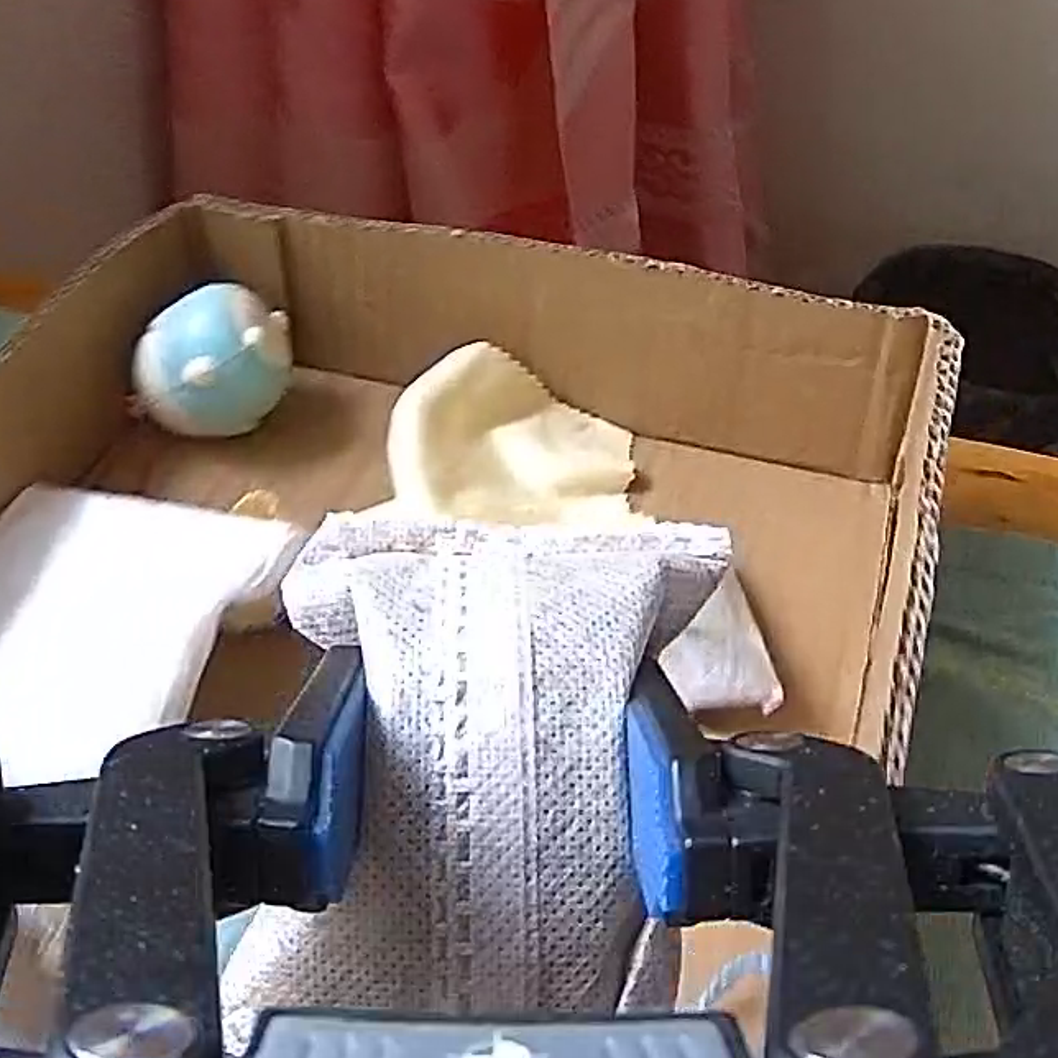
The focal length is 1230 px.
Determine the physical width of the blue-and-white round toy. 47mm
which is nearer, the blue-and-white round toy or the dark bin the blue-and-white round toy
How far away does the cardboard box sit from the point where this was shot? 372mm
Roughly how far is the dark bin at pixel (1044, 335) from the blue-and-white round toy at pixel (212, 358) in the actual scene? 929mm
